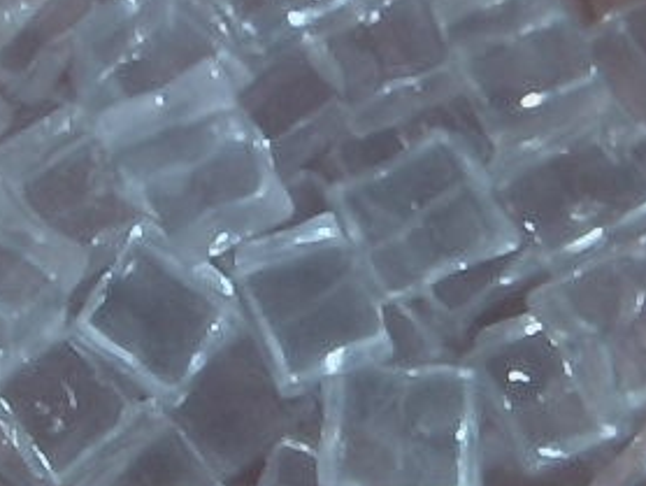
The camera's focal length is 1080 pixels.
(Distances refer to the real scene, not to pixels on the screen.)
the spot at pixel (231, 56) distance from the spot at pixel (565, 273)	6.5 cm
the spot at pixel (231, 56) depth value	17.1 cm
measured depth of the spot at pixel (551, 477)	19.7 cm
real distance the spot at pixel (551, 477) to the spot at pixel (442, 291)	4.2 cm
